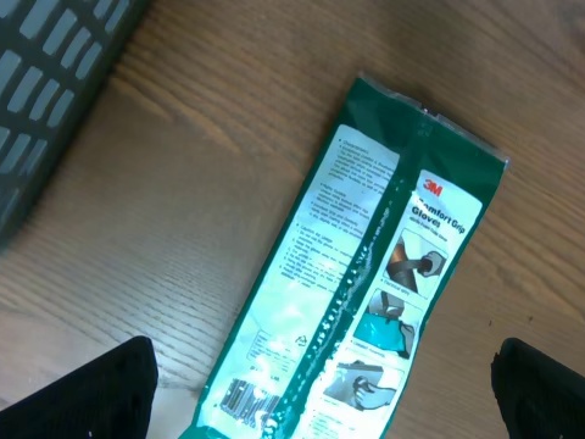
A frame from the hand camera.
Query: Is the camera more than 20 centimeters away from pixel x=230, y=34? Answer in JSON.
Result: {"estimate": true}
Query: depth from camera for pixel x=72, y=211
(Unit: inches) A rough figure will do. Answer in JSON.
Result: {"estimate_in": 13}
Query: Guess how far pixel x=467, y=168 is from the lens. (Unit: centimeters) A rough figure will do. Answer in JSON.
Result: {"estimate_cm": 29}
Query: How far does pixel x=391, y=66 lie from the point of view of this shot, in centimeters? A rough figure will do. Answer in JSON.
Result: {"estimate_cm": 33}
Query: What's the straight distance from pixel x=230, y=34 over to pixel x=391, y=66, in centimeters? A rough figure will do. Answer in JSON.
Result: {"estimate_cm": 14}
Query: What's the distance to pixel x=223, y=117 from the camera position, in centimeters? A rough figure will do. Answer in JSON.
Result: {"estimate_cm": 32}
